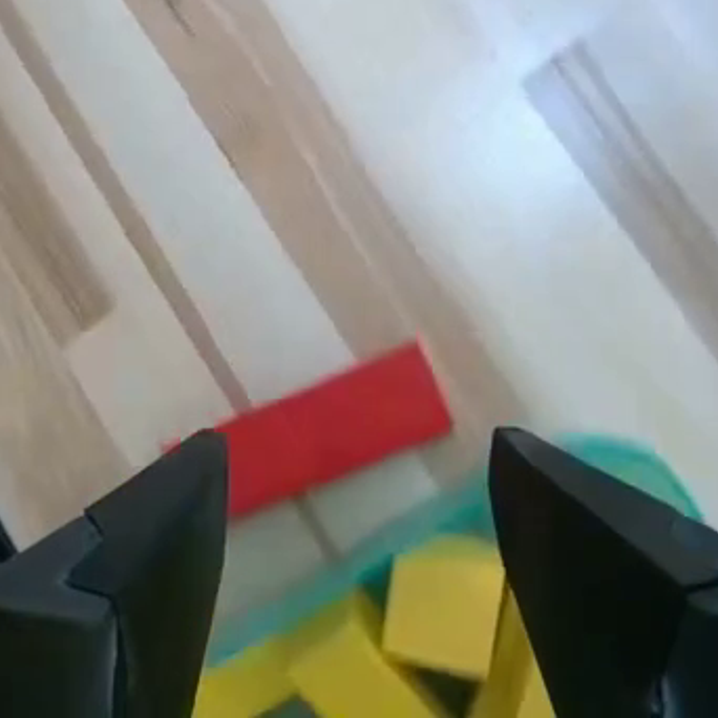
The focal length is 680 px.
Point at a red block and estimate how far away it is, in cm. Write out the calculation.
Position in the image: (313, 435)
Edge pixels: (309, 388), (345, 475)
Size in pixels = sqrt((345 - 309)^2 + (475 - 388)^2) = 94 px
Actual size: about 2.9 cm
Distance from the camera = focal length * actual size / size in pixels = 680 * 2.9 / 94 = 21.0 cm
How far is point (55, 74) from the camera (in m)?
0.242
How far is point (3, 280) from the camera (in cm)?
24.7
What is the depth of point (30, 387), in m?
0.246
